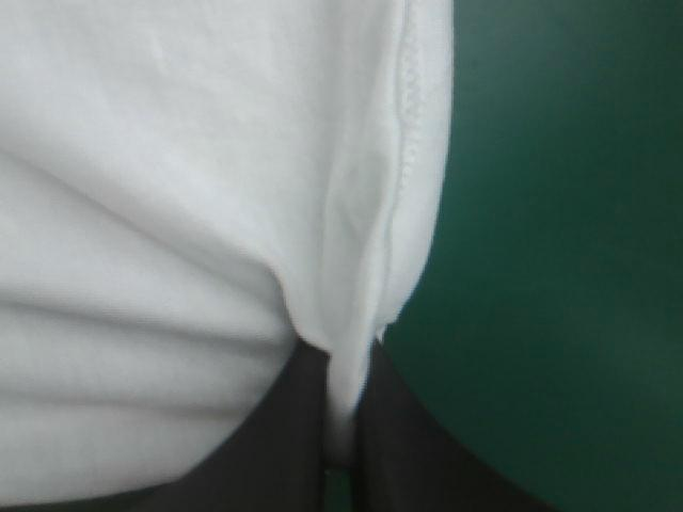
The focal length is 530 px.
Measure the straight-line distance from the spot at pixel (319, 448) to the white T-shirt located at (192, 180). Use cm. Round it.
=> 6 cm
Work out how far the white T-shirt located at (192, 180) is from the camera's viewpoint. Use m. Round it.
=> 0.11 m
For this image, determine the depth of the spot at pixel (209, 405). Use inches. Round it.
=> 5 in
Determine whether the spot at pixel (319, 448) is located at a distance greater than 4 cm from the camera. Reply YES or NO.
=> YES
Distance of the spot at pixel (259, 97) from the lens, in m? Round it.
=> 0.12 m
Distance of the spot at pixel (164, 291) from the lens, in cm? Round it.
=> 12 cm
